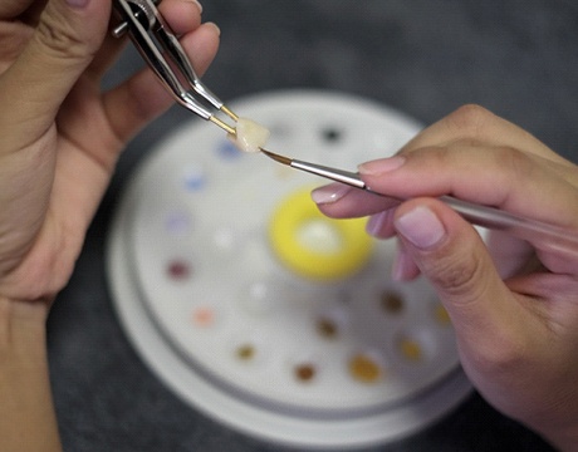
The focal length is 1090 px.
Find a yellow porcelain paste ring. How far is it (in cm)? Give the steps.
Position in the image: (317, 240)
Edges: (272, 217), (365, 263)
Span in pixels = √((365 - 272)² + (263 - 217)²) = 104 px
Actual span ≈ 4.3 cm
Depth = focal length × actual span / span in pixels = 1090 × 4.3 / 104 = 45.1 cm
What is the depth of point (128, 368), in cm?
42.8
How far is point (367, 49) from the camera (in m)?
0.55
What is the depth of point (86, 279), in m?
0.45
